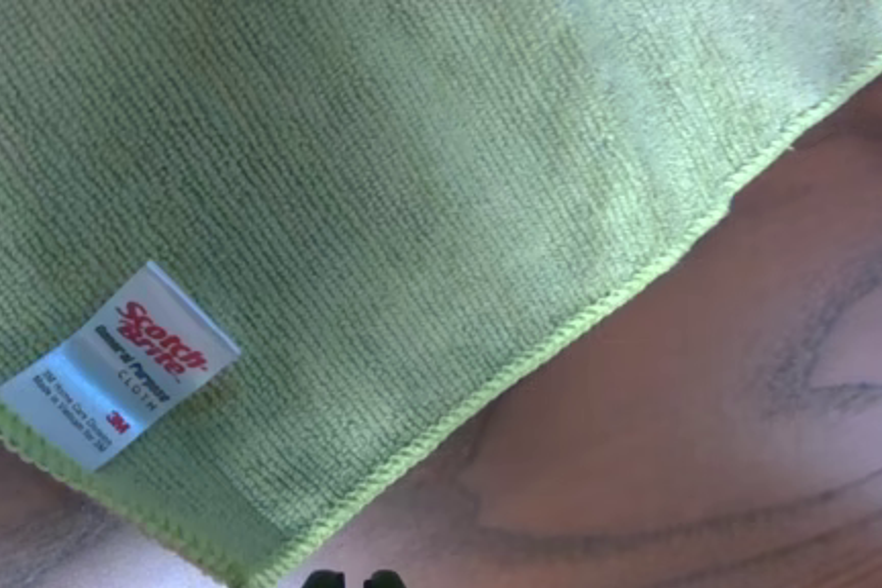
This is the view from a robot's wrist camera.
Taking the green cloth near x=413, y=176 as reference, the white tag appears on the left side in the photo.
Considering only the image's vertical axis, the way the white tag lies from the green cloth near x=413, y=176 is down.
